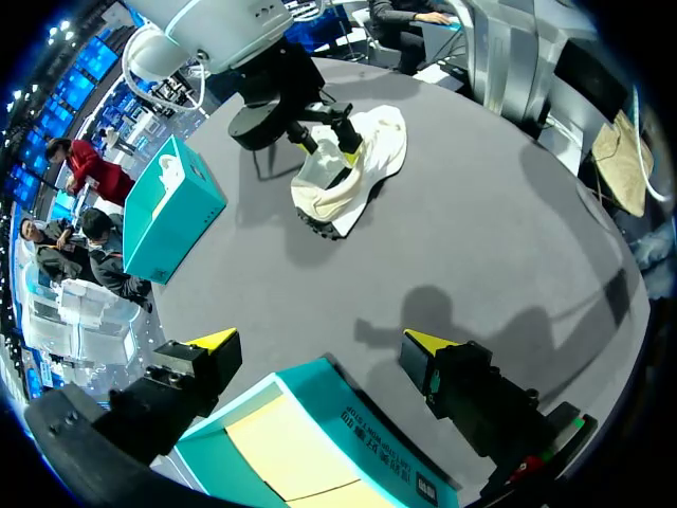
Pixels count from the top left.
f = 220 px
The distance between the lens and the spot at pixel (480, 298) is 26.9 centimeters.
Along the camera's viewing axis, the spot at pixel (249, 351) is 36.0 centimeters out.
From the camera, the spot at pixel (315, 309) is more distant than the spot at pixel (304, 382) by 13.1 centimeters.
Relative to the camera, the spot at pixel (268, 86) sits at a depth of 16.0 centimeters.
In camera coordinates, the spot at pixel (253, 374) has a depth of 34.3 centimeters.
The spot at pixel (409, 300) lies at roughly 30.5 centimeters from the camera.
